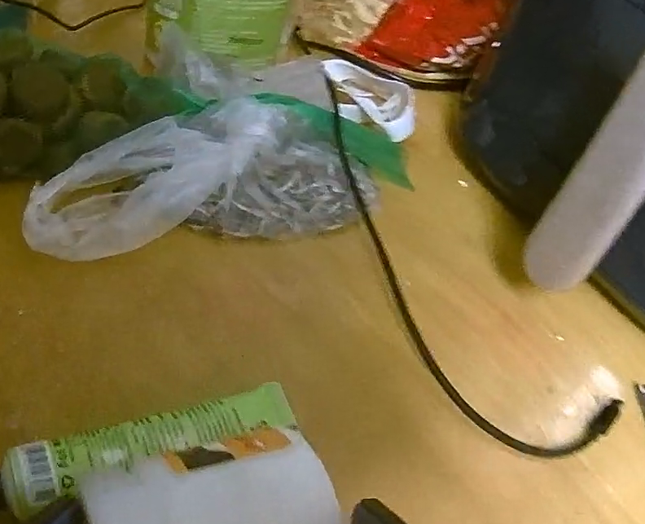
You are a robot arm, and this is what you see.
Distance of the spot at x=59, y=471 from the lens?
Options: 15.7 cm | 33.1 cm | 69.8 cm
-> 15.7 cm
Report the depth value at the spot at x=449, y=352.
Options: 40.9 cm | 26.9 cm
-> 26.9 cm
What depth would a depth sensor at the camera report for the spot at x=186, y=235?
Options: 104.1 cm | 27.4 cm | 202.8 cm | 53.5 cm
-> 27.4 cm
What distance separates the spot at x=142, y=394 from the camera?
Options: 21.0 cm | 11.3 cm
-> 21.0 cm
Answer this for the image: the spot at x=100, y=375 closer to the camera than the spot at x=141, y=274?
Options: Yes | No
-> Yes
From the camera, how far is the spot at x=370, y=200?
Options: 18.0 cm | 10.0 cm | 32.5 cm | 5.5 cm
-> 32.5 cm
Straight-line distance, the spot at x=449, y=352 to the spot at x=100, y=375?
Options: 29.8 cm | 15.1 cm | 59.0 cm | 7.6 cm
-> 15.1 cm
